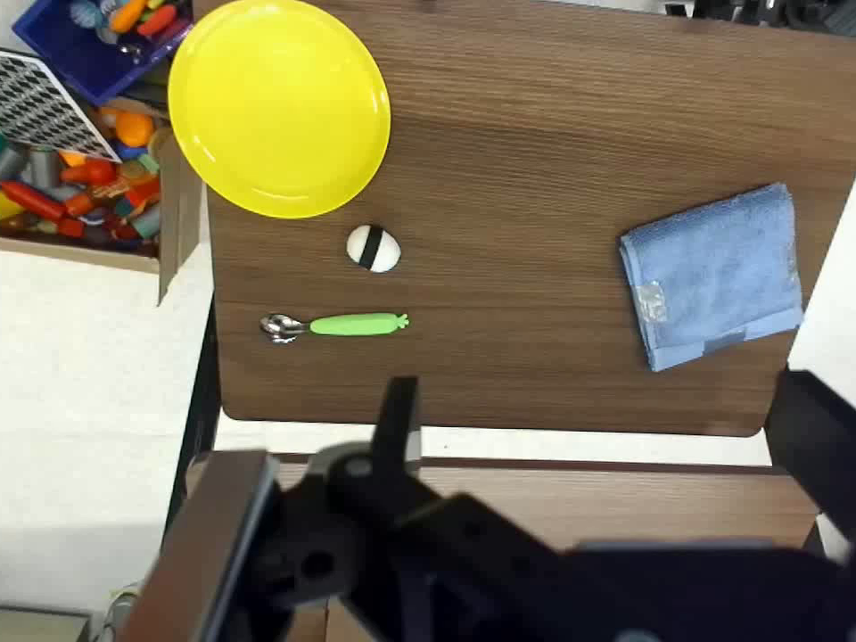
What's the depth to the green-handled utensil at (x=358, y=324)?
66.1 centimetres

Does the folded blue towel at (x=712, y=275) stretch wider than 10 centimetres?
Yes

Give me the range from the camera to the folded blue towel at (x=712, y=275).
65.5 centimetres

